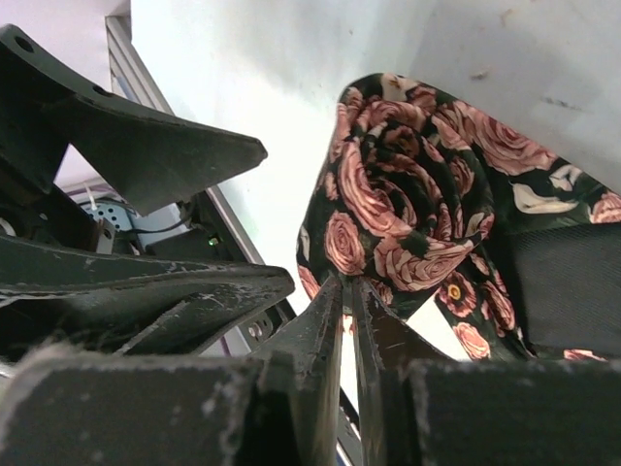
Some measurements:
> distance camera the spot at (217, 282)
15 centimetres
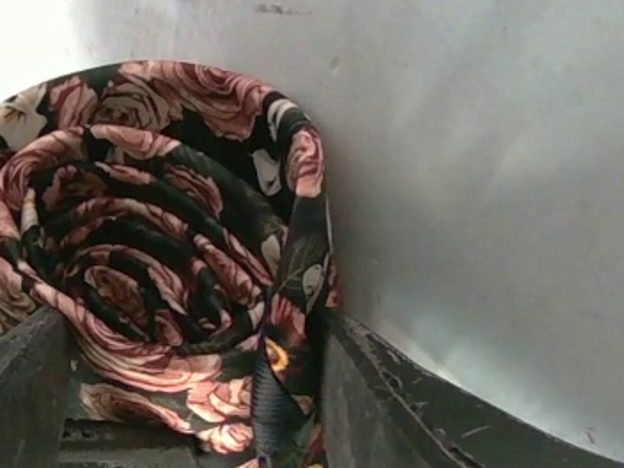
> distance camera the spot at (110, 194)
17 centimetres
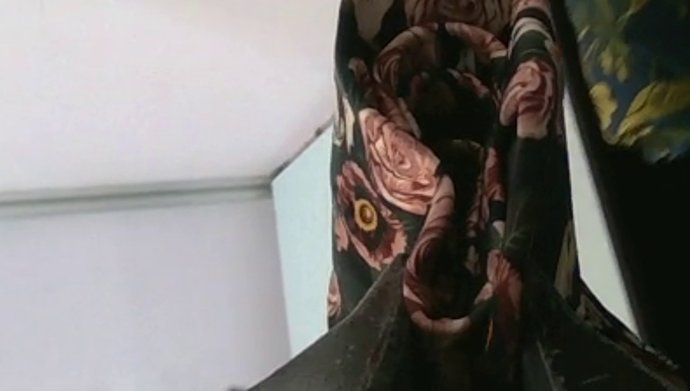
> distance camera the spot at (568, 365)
9 centimetres
